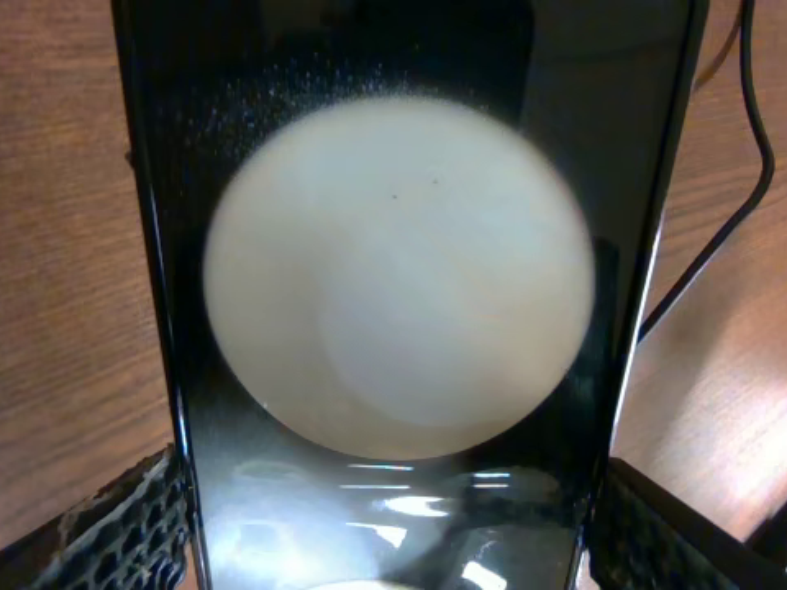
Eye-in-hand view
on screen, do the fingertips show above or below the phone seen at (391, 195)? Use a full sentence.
In the photo, the fingertips are below the phone seen at (391, 195).
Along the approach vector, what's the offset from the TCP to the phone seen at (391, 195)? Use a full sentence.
The along-axis distance from the fingertips to the phone seen at (391, 195) works out to 0.8 centimetres.
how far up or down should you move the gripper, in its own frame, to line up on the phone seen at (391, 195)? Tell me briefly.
The gripper should go 5.0 centimetres up.
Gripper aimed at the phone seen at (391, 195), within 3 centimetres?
No
